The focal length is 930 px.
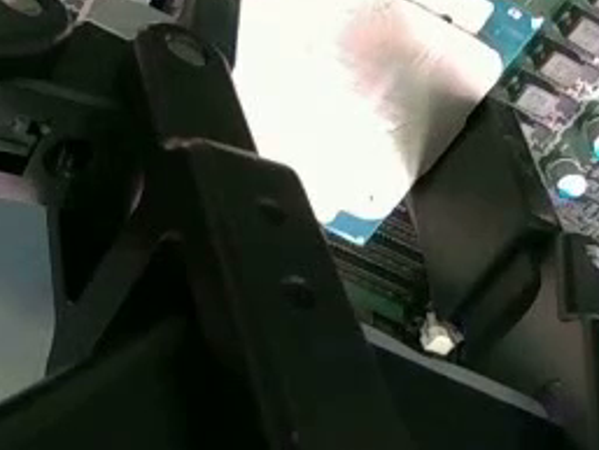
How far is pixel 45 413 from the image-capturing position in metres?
0.070

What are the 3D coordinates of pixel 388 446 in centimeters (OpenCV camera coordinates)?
(0.7, 1.7, 7.2)

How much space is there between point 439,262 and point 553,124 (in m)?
0.108

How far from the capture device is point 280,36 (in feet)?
0.474

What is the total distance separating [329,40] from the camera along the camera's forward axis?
0.145m

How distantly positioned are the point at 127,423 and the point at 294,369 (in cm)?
1.4

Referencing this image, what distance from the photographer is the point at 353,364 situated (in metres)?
0.078

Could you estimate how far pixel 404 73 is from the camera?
149 millimetres

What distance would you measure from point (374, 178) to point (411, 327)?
12.7 centimetres

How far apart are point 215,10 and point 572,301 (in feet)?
0.204

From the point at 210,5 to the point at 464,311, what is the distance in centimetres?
5.8

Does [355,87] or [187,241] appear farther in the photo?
[355,87]

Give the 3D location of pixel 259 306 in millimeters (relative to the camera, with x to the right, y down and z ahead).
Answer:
(-3, 7, 78)

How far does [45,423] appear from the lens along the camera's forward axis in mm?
70

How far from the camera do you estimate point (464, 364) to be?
12.7 cm

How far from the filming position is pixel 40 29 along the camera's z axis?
10.4 centimetres

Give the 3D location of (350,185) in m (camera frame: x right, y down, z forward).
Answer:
(0.009, -0.007, 0.163)

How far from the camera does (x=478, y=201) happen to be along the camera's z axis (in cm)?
14.4

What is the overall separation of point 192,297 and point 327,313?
0.044ft
